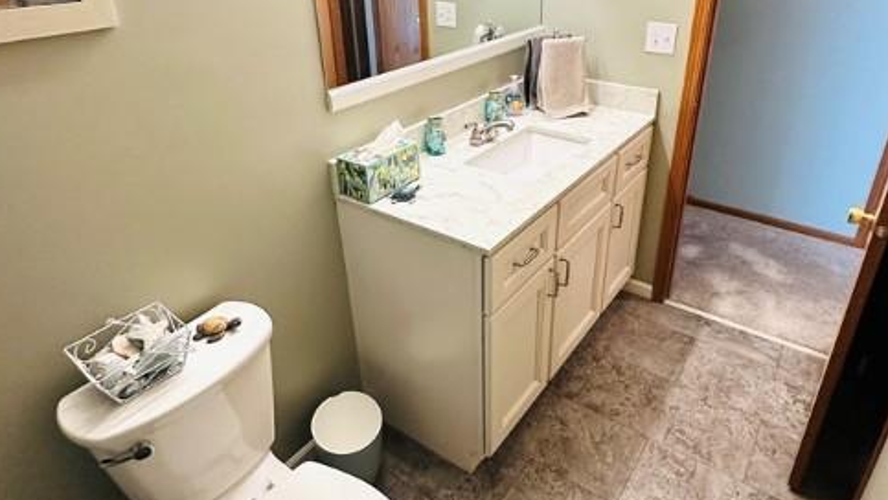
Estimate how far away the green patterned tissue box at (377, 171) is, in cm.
158.0
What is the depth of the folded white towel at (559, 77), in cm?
222.1
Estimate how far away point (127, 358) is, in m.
1.148
